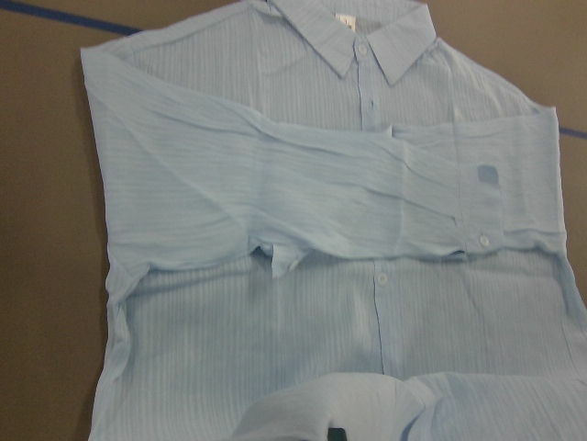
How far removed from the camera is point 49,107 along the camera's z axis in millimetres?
388

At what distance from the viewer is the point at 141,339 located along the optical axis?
356mm

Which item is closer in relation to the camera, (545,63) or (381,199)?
(381,199)

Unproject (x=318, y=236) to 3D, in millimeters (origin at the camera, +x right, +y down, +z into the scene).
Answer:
(26, 14, 440)

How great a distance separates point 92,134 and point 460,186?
42.0 centimetres

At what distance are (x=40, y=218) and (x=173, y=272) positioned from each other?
11.9cm

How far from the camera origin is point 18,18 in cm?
40.2

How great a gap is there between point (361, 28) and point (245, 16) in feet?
0.510

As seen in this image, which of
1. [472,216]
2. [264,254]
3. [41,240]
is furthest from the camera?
[472,216]

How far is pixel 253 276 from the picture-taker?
1.324ft

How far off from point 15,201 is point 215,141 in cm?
18.4

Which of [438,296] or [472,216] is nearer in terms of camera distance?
[438,296]

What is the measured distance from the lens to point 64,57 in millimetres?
406

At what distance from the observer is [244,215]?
0.418 metres

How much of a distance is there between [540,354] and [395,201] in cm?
25.1

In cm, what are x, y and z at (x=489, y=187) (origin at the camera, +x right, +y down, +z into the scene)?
(25.2, -4.5, 55.0)

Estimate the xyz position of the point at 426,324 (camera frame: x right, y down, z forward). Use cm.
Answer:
(14.2, 10.9, 45.7)

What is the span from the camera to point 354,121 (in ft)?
1.649

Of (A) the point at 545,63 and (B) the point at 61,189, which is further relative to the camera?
(A) the point at 545,63

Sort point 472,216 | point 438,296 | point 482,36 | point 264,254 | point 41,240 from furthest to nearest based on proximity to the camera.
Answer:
point 482,36
point 472,216
point 438,296
point 264,254
point 41,240

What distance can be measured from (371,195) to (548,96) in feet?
1.290

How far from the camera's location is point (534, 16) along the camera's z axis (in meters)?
0.708

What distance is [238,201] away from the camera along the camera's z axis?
0.419 m
